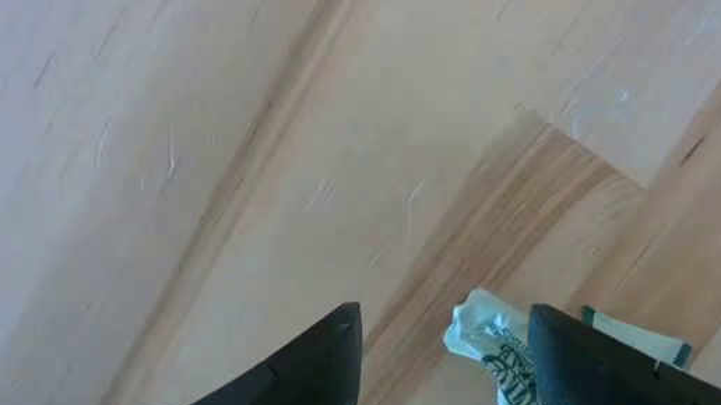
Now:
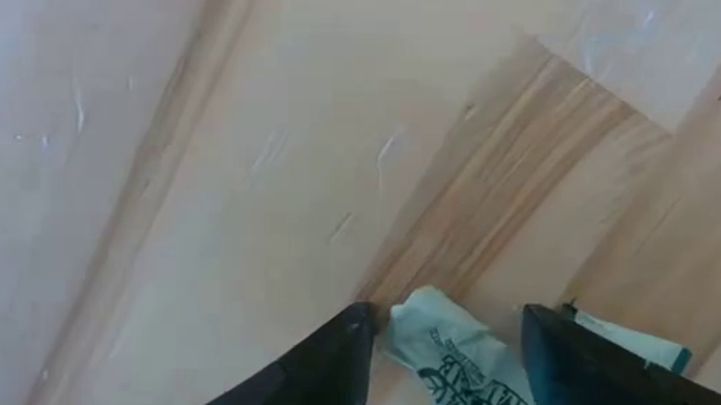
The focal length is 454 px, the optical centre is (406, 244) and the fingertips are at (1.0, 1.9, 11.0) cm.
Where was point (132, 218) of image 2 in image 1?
[205, 245]
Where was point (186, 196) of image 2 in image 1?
[251, 228]
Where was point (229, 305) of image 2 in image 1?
[281, 317]
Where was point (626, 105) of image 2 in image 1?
[608, 165]
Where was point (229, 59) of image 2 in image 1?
[292, 123]
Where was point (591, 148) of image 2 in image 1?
[580, 198]
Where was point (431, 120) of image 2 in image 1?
[450, 173]
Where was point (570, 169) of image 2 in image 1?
[564, 214]
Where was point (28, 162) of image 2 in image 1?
[127, 197]
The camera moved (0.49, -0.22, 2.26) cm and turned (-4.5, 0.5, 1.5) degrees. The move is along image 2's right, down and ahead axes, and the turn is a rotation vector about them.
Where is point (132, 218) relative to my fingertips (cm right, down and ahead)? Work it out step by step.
In image 1: (205, 245)
Lens distortion: small
With the camera's turn undone = (205, 245) rotated by (4.5, -0.5, -1.5) degrees = (199, 215)
Parallax in x = 199 - 132 = 67 px
Pixels from centre = 199 - 406 = -207 px
Depth = (focal length * move right - pixels from centre * move ahead) / parallax = (454 * 0.49 - (-207) * 2.26) / 67 = (222.46 - (-467.82)) / 67 = 690.28 / 67 = 10.3 cm
Right of the camera = (x - centre x) * depth / focal length = (132 - 406) * 10.3 / 454 = -6.2 cm
Down from the camera = (y - centre y) * depth / focal length = (218 - 244) * 10.3 / 454 = -0.6 cm
From the fingertips = (right, down, depth) - fingertips = (-6.2, -0.6, 10.3) - (1.0, 1.9, 11.0) = (-7.2, -2.5, -0.7) cm
If I closed now, would that point be between the fingertips? no
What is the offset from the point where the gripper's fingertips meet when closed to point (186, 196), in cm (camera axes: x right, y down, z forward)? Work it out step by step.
In image 1: (251, 228)
Lens distortion: small
With the camera's turn undone = (251, 228) rotated by (4.5, -0.5, -1.5) degrees = (245, 196)
Parallax in x = 245 - 186 = 59 px
Pixels from centre = 245 - 406 = -161 px
Depth = (focal length * move right - pixels from centre * move ahead) / parallax = (454 * 0.49 - (-161) * 2.26) / 59 = (222.46 - (-363.86)) / 59 = 586.32 / 59 = 9.9 cm
Right of the camera = (x - centre x) * depth / focal length = (186 - 406) * 9.9 / 454 = -4.8 cm
Down from the camera = (y - centre y) * depth / focal length = (196 - 244) * 9.9 / 454 = -1.0 cm
From the fingertips = (right, down, depth) - fingertips = (-4.8, -1.0, 9.9) - (1.0, 1.9, 11.0) = (-5.8, -2.9, -1.1) cm
If I closed now, would that point be between the fingertips? no
